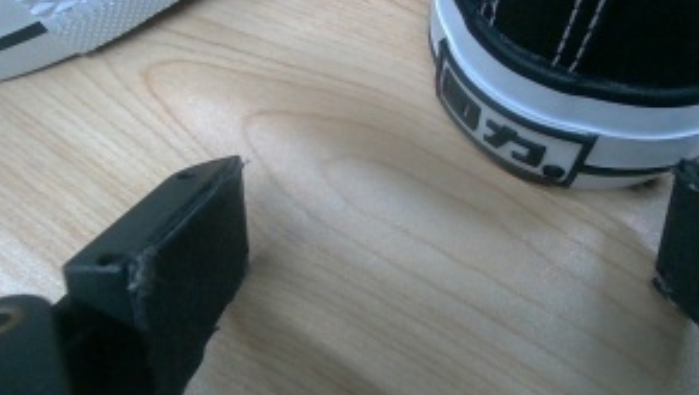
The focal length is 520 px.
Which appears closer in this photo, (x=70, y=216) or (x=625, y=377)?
(x=625, y=377)

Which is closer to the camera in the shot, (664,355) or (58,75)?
(664,355)

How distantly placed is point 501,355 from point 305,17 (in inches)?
3.63

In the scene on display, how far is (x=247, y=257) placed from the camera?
0.102 meters

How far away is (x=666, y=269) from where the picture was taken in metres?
0.088

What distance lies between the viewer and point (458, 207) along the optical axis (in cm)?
10.8

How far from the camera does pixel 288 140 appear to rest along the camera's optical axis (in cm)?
11.7

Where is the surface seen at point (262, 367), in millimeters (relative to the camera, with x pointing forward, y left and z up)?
(99, 16, -31)

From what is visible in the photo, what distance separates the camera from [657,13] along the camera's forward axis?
0.071 m

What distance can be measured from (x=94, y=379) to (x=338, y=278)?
0.157 feet

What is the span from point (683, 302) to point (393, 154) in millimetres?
62

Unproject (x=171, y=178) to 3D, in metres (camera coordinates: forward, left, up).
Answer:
(0.085, 0.028, 0.003)

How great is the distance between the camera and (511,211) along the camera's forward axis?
107 millimetres

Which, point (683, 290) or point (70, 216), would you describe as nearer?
point (683, 290)

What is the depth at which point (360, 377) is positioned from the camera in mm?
97

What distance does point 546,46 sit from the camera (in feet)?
0.269

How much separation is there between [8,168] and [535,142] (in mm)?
112

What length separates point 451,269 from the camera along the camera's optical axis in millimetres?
103

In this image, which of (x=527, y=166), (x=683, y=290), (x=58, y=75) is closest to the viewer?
(x=683, y=290)

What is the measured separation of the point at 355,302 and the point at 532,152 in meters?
0.045

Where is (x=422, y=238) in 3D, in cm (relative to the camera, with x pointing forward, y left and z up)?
(10.6, -1.5, -0.8)

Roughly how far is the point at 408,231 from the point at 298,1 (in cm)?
6.9

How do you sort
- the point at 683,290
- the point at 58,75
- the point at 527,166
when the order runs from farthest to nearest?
1. the point at 58,75
2. the point at 527,166
3. the point at 683,290
